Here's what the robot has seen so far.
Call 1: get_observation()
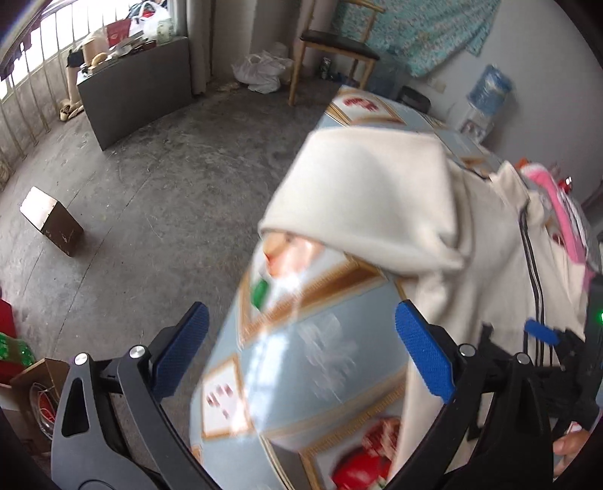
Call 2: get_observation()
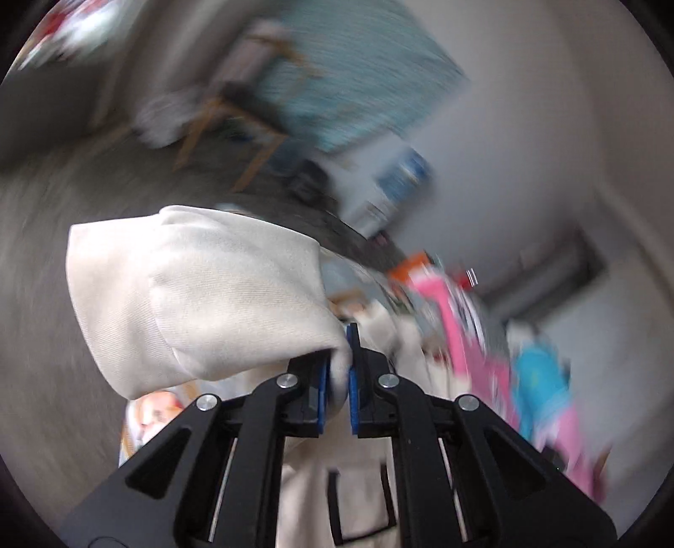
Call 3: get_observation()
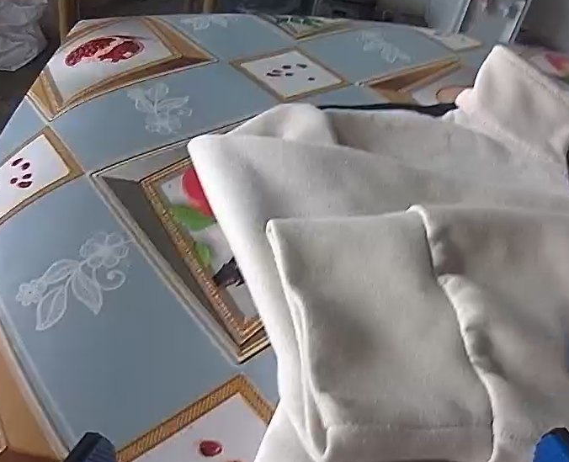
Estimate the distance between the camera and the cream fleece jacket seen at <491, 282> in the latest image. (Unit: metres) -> 0.219 m
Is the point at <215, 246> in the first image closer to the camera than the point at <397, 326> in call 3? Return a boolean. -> false
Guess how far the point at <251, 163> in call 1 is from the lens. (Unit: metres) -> 0.875 m
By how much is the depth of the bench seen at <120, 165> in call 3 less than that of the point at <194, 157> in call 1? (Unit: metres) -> 0.564 m
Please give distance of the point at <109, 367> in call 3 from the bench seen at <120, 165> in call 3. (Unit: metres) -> 0.125 m
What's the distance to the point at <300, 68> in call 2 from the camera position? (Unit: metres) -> 1.291 m
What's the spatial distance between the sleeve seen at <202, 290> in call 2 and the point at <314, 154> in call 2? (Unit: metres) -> 1.859 m
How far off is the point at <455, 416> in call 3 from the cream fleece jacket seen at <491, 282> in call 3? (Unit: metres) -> 0.077 m
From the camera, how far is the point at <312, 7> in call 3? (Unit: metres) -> 1.496 m
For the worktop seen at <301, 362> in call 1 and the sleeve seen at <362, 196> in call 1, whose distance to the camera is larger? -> the sleeve
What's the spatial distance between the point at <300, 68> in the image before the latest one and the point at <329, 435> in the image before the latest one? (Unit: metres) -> 1.828 m
